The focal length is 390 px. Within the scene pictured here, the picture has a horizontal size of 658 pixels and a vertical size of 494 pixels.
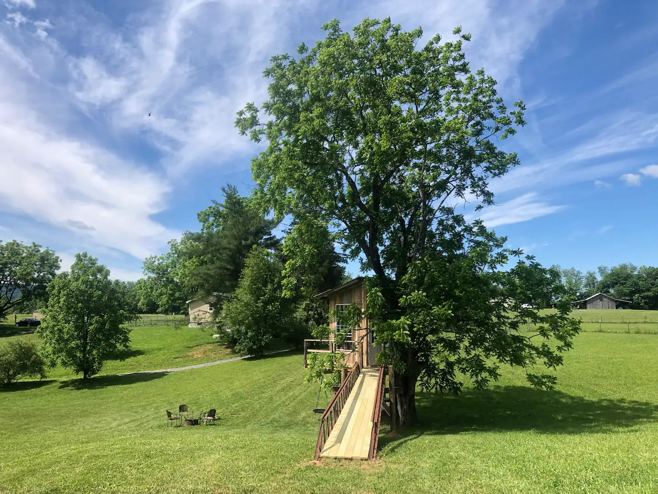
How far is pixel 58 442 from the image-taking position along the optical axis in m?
12.6

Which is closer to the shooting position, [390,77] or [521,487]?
[521,487]

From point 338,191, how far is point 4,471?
42.0 feet

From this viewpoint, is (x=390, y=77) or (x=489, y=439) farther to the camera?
(x=390, y=77)

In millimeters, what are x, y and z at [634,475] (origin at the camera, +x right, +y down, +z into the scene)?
(5443, 4069, 6973)

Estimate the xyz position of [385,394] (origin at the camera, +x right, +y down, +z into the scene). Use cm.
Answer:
(257, 674, 1788)

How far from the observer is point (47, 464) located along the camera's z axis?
9258 millimetres

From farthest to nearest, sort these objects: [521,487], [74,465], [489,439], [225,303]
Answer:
[225,303] → [489,439] → [74,465] → [521,487]

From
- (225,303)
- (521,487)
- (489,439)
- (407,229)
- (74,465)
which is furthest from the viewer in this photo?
(225,303)

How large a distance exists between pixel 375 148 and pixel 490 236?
5378 millimetres

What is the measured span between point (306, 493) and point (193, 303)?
54.2 metres

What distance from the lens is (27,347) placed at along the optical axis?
28.3 meters

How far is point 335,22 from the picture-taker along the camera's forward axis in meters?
15.7

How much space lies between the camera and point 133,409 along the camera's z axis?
790 inches

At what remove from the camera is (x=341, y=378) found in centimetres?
1642

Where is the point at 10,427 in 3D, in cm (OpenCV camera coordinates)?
(-1387, 788, 1708)

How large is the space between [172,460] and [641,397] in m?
18.0

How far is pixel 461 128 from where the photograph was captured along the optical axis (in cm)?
1384

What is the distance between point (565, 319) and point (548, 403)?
5.12 m

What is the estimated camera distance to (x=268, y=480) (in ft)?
25.9

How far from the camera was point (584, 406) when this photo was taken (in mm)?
15547

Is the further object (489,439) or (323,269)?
(323,269)

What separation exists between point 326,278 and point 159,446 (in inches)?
1175
